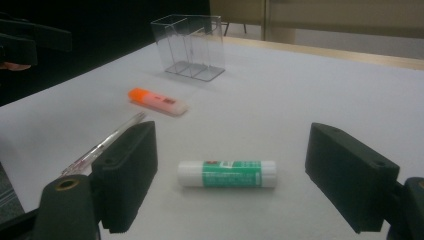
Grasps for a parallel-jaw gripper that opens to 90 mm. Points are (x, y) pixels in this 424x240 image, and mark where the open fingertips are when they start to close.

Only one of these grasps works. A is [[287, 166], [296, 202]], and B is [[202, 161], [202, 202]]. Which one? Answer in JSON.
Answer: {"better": "B", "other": "misses"}

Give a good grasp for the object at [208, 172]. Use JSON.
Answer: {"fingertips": [[236, 160], [238, 207]]}

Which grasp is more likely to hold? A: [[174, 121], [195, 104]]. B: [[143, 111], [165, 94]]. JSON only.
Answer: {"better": "B", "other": "slips"}

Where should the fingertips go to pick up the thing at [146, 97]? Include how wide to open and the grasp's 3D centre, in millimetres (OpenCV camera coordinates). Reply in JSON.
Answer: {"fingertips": [[140, 112], [164, 92]], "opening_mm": 62, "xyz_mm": [-98, -30, 367]}

